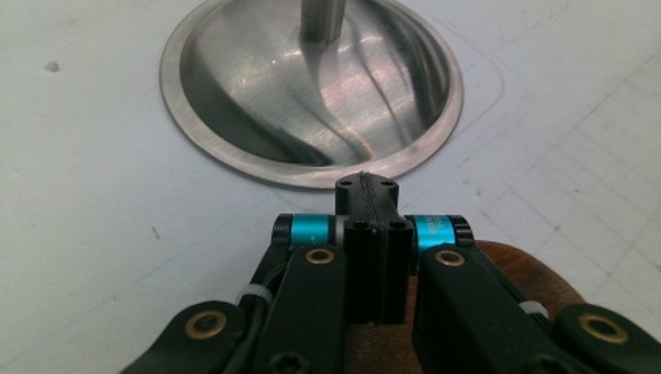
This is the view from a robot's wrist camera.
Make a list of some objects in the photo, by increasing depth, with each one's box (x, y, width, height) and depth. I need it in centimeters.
brown wooden disc: [345, 242, 238, 132], 9.8 cm
round metal stand: [161, 0, 302, 189], 15.3 cm

